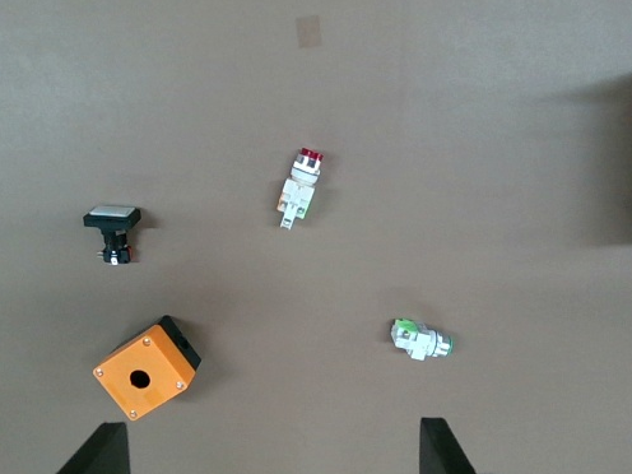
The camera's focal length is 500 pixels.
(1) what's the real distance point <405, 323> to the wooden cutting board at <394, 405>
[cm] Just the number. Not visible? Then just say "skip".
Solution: skip
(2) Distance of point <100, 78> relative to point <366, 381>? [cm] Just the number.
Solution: 44.2
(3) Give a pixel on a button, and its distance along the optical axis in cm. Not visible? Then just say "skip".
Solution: <301, 184>, 49.7 cm
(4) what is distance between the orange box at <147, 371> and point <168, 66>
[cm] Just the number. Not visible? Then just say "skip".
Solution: 31.4
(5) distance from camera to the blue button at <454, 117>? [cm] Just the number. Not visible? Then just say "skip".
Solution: skip
